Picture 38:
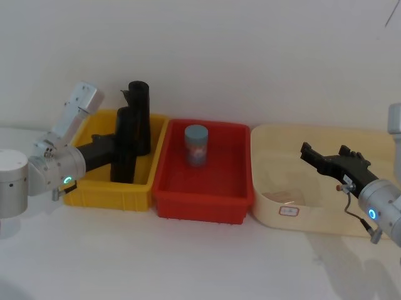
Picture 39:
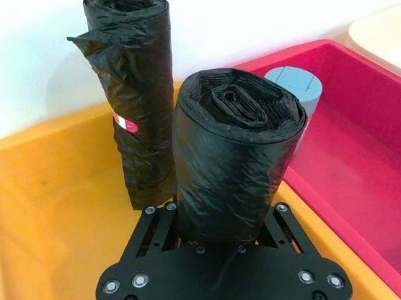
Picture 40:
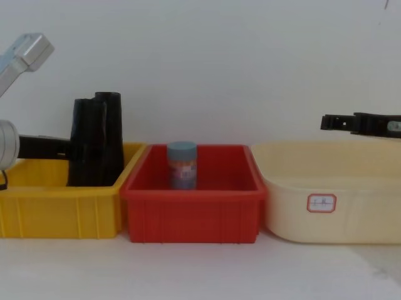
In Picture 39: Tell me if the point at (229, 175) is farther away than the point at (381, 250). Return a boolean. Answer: false
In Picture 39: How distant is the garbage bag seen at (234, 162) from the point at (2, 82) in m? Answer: approximately 0.176 metres
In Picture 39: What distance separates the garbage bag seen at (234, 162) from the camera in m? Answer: approximately 0.095 metres
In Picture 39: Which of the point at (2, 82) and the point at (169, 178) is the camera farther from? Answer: the point at (169, 178)
